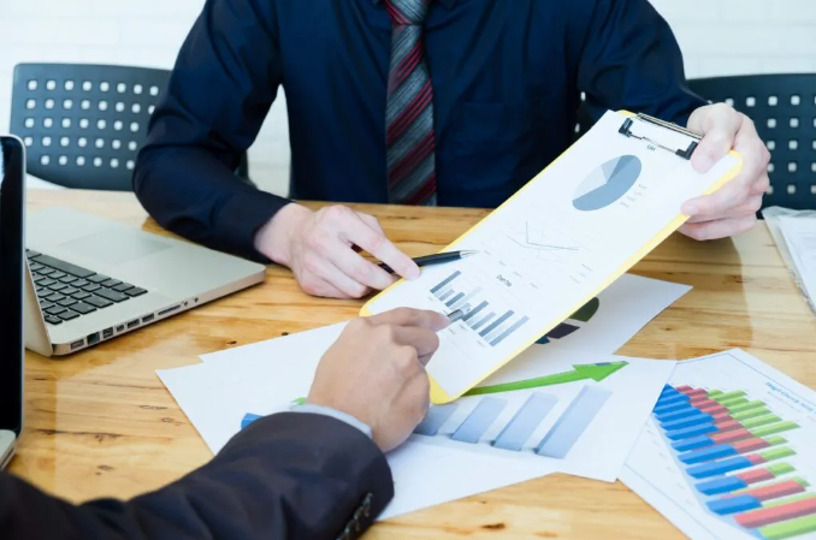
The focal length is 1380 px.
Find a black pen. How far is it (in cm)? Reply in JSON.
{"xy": [433, 259], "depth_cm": 106.6}
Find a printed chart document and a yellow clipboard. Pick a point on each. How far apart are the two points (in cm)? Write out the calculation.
Printed chart document: at (466, 428), depth: about 90.2 cm
Yellow clipboard: at (613, 277), depth: about 96.3 cm
Offset across the image: about 14.4 cm
Depth offset = 96.3 - 90.2 = 6.1 cm
Distance = sqrt(offset across the image^2 + depth offset^2) = sqrt(14.4^2 + 6.1^2) = 15.6 cm
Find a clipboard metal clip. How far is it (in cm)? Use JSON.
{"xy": [664, 125], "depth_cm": 104.6}
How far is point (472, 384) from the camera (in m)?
0.936
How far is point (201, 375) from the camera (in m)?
0.975
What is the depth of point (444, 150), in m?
1.438
